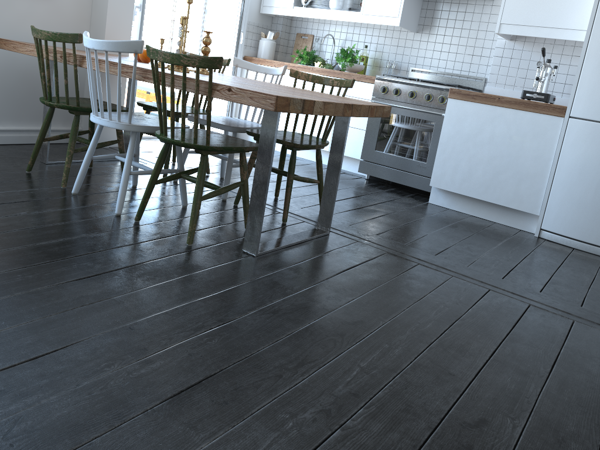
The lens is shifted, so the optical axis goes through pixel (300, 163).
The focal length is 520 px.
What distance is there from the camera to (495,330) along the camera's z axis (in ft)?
6.33

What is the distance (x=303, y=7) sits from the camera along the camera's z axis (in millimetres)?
4997

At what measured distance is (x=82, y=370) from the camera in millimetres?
1303

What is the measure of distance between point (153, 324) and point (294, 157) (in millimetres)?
1418

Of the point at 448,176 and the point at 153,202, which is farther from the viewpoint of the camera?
the point at 448,176

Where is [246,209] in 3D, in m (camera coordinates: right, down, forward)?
(-0.26, 0.23, 2.56)

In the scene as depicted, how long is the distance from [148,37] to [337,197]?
11.9 meters

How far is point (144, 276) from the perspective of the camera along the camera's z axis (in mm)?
1895

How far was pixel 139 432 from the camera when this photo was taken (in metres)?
1.12

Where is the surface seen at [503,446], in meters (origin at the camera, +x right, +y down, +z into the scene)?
(0.50, 0.70, 1.28)

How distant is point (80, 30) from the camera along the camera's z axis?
381 centimetres

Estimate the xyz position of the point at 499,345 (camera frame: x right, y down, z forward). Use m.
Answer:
(0.71, 0.65, 1.84)

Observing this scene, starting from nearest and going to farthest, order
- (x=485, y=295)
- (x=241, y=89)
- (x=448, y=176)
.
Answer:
(x=241, y=89), (x=485, y=295), (x=448, y=176)

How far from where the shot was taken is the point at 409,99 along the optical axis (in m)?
4.12

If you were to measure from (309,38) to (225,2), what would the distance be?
11089 mm

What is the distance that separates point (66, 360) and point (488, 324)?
1.47m

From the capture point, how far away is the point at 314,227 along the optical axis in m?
2.83

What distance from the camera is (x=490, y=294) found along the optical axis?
228cm

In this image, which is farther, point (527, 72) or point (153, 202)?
point (527, 72)

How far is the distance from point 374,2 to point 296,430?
13.0ft

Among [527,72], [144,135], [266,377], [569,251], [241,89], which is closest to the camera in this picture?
[266,377]

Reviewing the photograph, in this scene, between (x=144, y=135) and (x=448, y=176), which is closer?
(x=448, y=176)

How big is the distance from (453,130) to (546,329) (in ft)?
6.38
